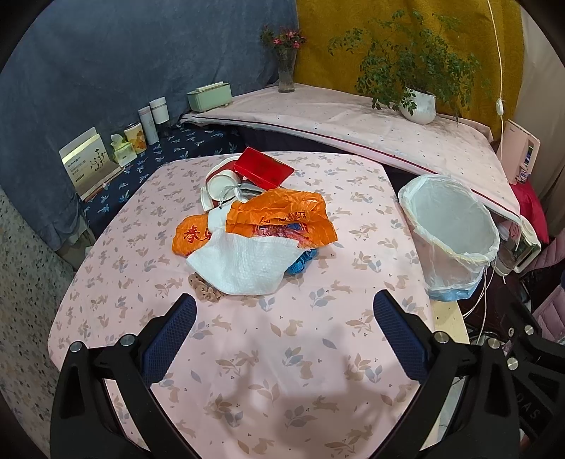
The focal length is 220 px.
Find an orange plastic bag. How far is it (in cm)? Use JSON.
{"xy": [283, 212], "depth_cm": 29.1}
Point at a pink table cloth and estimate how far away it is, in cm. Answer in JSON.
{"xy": [297, 371], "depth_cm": 20.6}
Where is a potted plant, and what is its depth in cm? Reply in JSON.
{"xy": [412, 70], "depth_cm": 59.1}
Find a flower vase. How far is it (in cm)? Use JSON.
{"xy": [285, 54], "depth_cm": 92.6}
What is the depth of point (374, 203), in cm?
39.2
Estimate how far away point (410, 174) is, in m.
0.487
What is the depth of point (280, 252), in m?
0.270
